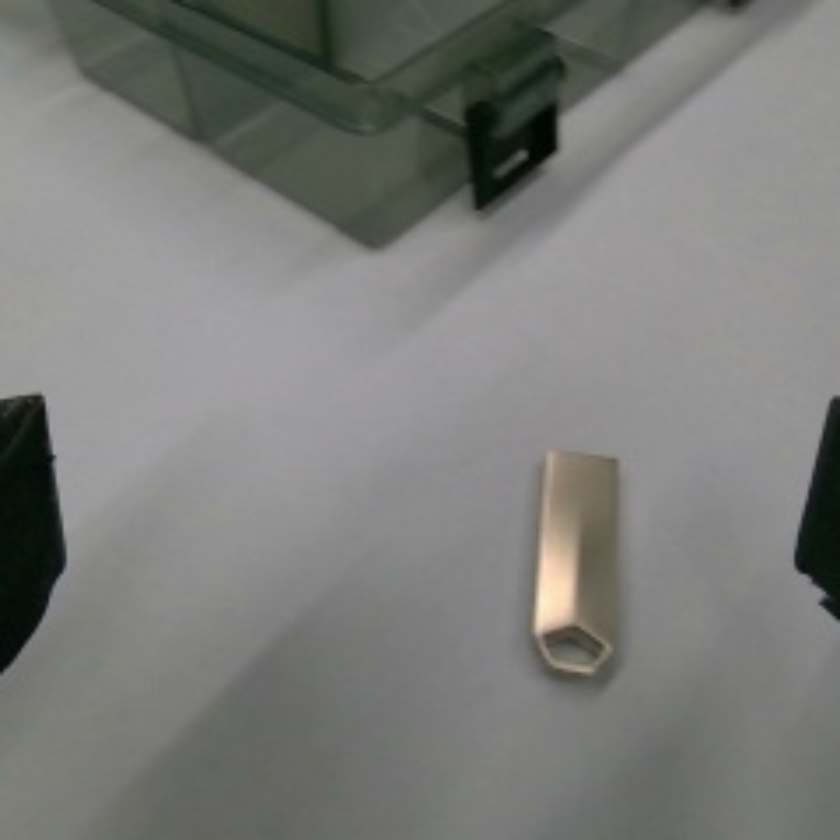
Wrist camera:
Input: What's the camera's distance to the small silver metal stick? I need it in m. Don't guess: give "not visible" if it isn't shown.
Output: 0.120 m
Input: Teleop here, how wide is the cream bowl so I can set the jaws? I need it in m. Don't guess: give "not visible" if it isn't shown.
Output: not visible
